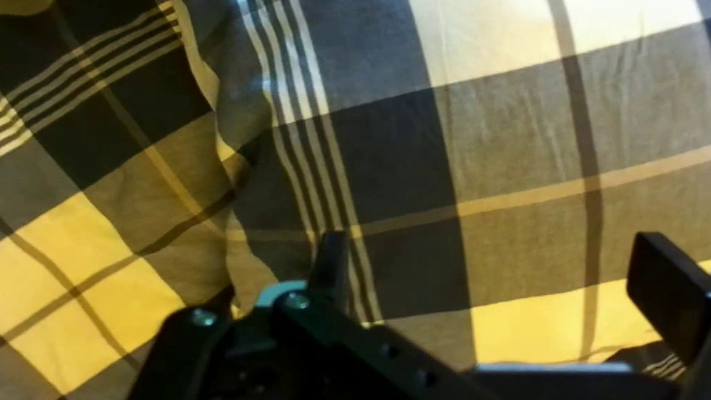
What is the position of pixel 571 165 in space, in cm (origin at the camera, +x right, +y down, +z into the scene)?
(12.3, -2.0, 29.1)

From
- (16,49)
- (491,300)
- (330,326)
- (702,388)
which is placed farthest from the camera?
(16,49)

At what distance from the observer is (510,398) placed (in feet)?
0.29

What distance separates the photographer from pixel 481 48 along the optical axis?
0.28m

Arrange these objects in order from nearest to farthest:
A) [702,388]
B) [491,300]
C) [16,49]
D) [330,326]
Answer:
[702,388] → [330,326] → [491,300] → [16,49]

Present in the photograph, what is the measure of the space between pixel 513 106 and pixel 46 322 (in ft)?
1.58

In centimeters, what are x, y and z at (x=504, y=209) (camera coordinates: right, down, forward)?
(8.7, 0.6, 30.2)

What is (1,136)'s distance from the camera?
47.8 centimetres

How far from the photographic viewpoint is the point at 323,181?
310mm

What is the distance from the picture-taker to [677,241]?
0.30 metres

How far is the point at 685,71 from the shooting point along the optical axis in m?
0.28

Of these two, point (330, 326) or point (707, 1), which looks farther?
point (707, 1)

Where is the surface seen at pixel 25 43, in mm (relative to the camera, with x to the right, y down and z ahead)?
(-282, -134, 467)

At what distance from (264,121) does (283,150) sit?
0.02 metres

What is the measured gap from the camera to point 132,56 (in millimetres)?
468

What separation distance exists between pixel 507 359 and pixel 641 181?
151mm

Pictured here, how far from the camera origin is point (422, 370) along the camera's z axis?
0.09 metres

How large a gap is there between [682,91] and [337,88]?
19.3cm

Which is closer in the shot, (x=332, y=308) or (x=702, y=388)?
(x=702, y=388)

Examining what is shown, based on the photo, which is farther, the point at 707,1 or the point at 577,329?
the point at 577,329

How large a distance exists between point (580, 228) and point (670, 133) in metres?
0.07

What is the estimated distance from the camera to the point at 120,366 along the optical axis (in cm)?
54.4

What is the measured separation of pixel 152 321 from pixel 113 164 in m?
0.16
